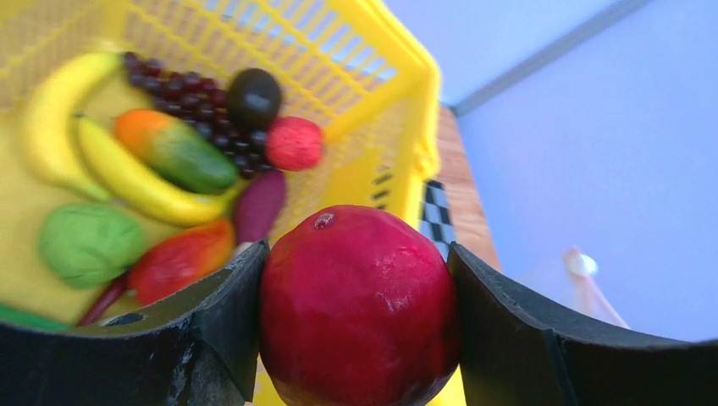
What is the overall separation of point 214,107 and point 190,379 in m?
0.38

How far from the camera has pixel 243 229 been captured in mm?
395

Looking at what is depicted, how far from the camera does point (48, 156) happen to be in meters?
0.30

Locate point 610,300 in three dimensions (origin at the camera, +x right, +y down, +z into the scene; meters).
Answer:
(0.496, 0.191, 0.732)

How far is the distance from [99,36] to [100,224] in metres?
0.23

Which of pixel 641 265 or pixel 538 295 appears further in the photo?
pixel 641 265

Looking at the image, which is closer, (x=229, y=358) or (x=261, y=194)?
(x=229, y=358)

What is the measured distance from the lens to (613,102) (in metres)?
0.74

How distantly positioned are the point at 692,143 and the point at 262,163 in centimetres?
74.4

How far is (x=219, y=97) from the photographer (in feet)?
1.32

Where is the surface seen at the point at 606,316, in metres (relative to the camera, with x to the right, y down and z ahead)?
(0.171, 0.079, 0.257)

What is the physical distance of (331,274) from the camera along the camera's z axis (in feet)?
0.35

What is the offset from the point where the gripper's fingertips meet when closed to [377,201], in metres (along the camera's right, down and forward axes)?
(0.011, -0.021, 0.159)

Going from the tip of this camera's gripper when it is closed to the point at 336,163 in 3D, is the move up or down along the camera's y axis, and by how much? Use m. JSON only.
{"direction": "up", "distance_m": 0.065}

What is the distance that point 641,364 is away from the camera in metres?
0.05

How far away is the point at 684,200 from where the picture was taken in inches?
25.81

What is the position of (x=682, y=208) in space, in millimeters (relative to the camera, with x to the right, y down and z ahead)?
(576, 4, 657)

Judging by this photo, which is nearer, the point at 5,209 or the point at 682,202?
the point at 5,209

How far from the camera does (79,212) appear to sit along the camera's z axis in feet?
0.90

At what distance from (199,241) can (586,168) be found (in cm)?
76.5

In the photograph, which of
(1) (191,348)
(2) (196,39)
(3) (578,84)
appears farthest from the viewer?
(3) (578,84)

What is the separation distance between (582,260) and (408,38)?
0.25m

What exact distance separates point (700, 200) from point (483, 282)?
2.538 ft

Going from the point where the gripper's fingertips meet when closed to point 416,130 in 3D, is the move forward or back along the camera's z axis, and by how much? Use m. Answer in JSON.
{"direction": "forward", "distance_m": 0.179}

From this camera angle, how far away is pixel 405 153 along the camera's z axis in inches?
12.57

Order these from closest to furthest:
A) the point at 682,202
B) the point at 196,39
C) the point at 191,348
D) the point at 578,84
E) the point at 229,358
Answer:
the point at 191,348 → the point at 229,358 → the point at 196,39 → the point at 682,202 → the point at 578,84

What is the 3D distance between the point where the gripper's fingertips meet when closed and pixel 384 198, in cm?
15.6
